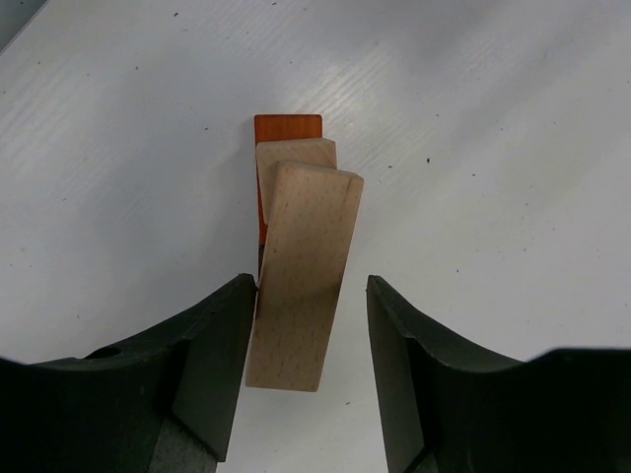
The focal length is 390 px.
distant one of the spot at pixel (300, 438), the spot at pixel (237, 328): The spot at pixel (300, 438)
the spot at pixel (260, 405) depth: 24.3 cm
camera-to-spot at pixel (364, 434) distance: 26.2 cm
the spot at pixel (49, 255) camera range: 19.8 cm
distance the spot at pixel (527, 187) to the spot at pixel (300, 438): 21.3 cm
depth at the spot at pixel (527, 187): 22.4 cm
the spot at pixel (440, 148) depth (from camera): 21.0 cm
